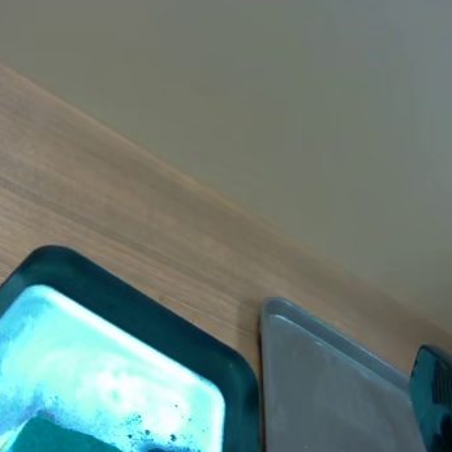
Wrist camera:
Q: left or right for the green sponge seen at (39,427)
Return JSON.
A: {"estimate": "left"}
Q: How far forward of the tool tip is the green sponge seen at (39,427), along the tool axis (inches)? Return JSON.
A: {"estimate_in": 2.6}
